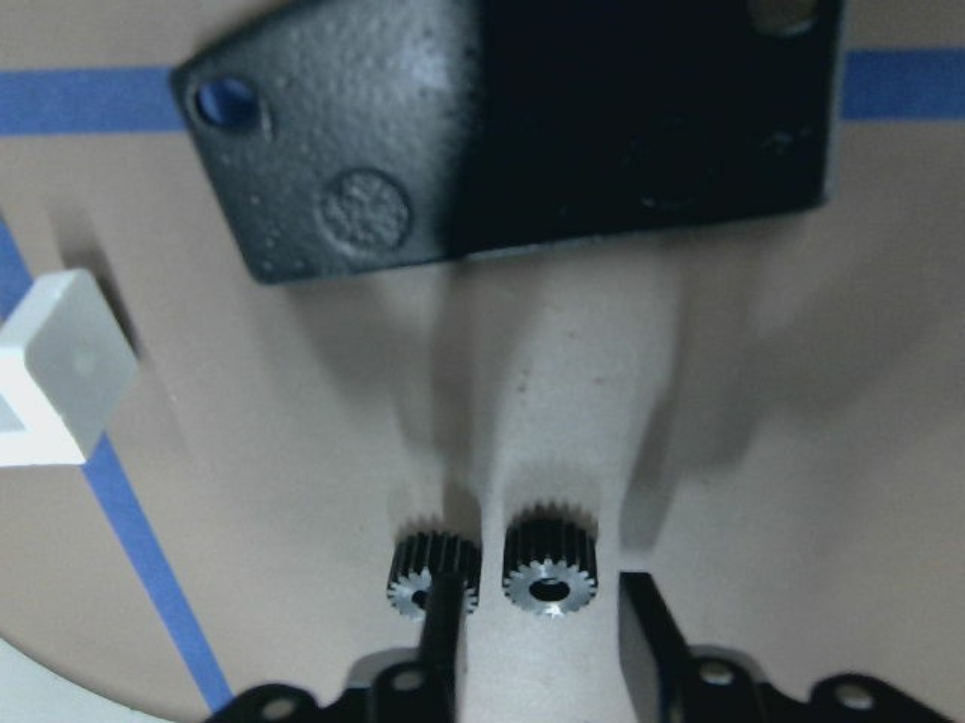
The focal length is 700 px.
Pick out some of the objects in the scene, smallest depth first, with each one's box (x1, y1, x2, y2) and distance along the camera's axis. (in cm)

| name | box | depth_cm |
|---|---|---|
| black metal plate | [172, 0, 843, 283] | 9.9 |
| white plastic block | [0, 270, 137, 467] | 11.6 |
| small metal gear | [502, 518, 599, 618] | 15.0 |
| small metal gear | [388, 532, 481, 621] | 15.8 |

